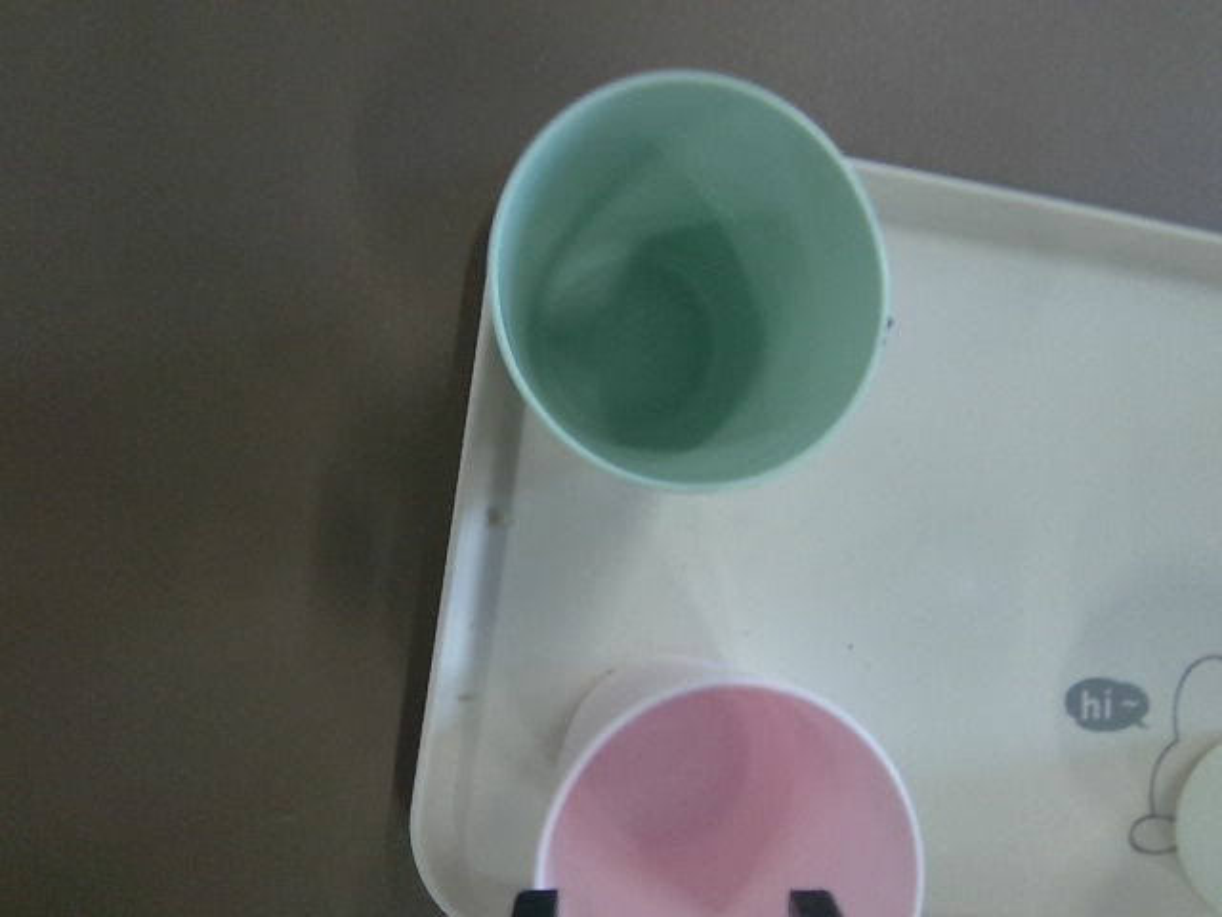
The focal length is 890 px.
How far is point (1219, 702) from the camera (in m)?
0.275
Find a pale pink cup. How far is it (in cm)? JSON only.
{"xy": [718, 791], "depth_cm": 25.0}
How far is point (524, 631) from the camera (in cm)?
24.6
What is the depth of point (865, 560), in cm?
25.9
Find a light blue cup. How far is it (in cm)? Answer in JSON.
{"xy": [684, 295], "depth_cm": 24.8}
